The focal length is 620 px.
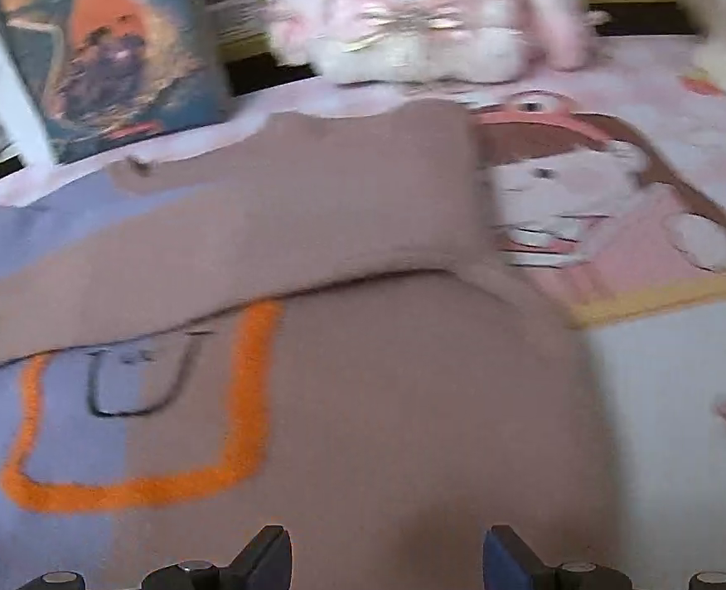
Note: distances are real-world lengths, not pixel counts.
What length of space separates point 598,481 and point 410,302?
0.12 meters

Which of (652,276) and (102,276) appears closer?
(652,276)

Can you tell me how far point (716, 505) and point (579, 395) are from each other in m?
0.07

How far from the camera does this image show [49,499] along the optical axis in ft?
0.77

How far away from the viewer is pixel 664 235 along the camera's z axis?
0.946ft

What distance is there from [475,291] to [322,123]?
193 mm

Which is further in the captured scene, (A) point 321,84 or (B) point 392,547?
(A) point 321,84

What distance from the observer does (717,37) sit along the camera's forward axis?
39.7 centimetres

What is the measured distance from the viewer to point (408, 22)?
0.41 meters

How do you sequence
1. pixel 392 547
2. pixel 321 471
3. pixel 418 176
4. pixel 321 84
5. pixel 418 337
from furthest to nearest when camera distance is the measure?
pixel 321 84
pixel 418 176
pixel 418 337
pixel 321 471
pixel 392 547

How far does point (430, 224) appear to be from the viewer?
11.57 inches

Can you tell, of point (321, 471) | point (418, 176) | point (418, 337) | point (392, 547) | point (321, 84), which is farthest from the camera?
point (321, 84)

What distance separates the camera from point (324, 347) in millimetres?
264

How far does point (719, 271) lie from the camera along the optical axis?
0.26 metres

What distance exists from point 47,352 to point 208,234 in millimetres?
109

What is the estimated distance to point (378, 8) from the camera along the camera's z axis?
1.364 feet

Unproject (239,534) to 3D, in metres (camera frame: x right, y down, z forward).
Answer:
(-0.045, 0.084, 0.207)

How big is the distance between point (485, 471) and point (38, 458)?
0.20m

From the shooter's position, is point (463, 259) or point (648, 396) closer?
point (648, 396)

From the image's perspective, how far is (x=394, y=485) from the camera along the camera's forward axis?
8.29 inches

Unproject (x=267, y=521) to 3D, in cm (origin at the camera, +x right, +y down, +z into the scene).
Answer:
(-3.5, 8.0, 20.9)

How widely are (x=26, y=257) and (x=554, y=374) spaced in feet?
1.08

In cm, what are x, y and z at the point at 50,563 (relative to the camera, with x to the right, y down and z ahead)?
(-12.9, 10.3, 21.0)
